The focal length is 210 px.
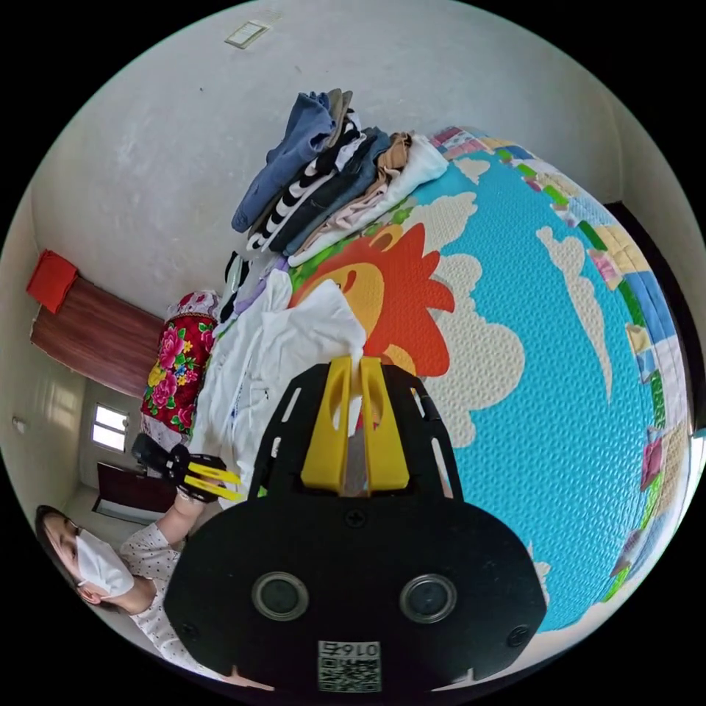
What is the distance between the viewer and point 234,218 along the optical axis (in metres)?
0.458

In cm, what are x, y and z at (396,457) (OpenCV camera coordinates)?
(1.4, 3.3, 6.5)

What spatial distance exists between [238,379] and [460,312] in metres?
0.578

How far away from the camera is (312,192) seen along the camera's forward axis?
12.96 inches

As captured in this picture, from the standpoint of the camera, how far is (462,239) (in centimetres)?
21.3

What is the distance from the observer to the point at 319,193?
13.04 inches

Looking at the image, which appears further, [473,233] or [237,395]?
[237,395]

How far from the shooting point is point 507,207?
0.177 m

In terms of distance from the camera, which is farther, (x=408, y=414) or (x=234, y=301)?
(x=234, y=301)

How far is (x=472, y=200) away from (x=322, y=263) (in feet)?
1.152

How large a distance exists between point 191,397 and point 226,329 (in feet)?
1.448

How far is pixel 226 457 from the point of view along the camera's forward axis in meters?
0.439

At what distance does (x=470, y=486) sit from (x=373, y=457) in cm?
13.2

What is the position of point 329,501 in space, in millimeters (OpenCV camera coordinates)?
(-7, 39, 49)

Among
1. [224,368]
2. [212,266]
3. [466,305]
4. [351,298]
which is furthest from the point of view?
[212,266]

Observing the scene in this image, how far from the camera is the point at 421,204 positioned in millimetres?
297

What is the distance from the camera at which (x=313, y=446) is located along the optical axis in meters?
0.068

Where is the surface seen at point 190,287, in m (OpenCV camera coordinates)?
(-1.146, -0.499, 1.110)

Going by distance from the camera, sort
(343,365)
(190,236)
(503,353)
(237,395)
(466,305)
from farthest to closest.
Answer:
(190,236), (237,395), (466,305), (503,353), (343,365)

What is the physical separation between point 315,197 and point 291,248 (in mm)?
202

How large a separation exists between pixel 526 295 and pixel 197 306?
1521 mm

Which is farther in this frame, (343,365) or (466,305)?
(466,305)

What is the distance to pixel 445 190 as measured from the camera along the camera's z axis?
0.266 metres
